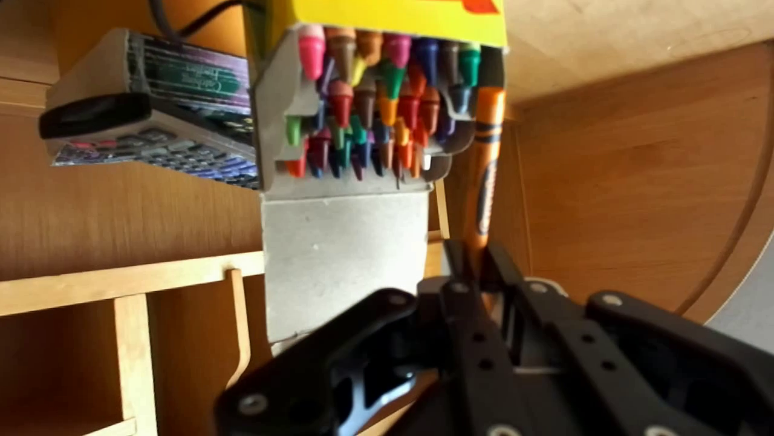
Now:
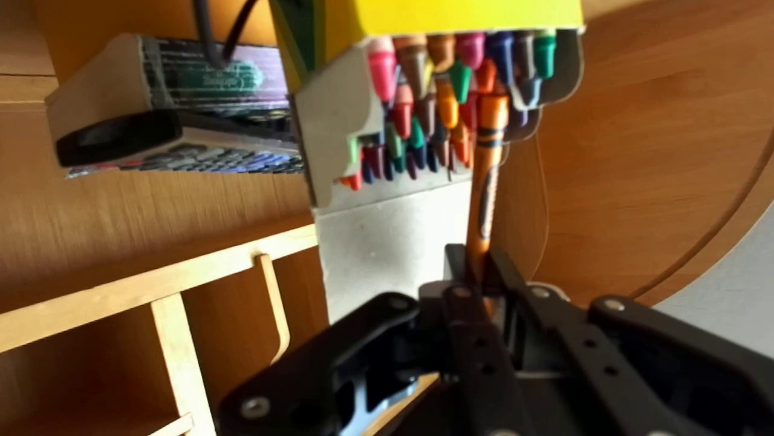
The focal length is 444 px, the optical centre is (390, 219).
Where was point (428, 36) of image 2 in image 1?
[357, 31]
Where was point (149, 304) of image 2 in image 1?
[112, 300]
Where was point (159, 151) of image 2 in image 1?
[130, 131]
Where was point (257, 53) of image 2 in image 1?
[237, 63]
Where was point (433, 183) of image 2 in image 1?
[381, 189]
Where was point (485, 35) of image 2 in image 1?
[411, 38]
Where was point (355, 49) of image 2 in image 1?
[289, 32]
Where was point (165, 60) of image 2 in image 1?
[148, 53]
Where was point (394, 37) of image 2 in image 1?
[325, 27]
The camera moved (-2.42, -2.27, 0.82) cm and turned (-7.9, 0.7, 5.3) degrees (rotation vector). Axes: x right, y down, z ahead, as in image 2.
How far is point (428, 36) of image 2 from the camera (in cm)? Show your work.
Match in image 1: (357, 31)
Lens distortion: small
Corrected for the turn = (357, 31) rotated by (7.9, -0.7, -5.3) degrees = (327, -42)
Disparity in x = 327 - 428 = -101 px
Pixels from centre = 327 - 390 = -63 px
Depth = (focal length * move right - pixels from centre * move ahead) / disparity = (444 * (-2.42) - (-63) * 0.82) / (-101) = (-1074.48 - (-51.66)) / (-101) = -1022.82 / (-101) = 10.1 cm
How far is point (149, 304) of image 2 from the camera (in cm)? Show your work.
Match in image 1: (112, 300)
Lens distortion: small
Corrected for the turn = (112, 300) rotated by (7.9, -0.7, -5.3) degrees = (116, 263)
Disparity in y = 263 - 304 = -41 px
Pixels from centre = 263 - 219 = 44 px
Depth = (focal length * move down - pixels from centre * move ahead) / disparity = (444 * (-2.27) - 44 * 0.82) / (-41) = (-1007.88 - 36.08) / (-41) = -1043.96 / (-41) = 25.5 cm
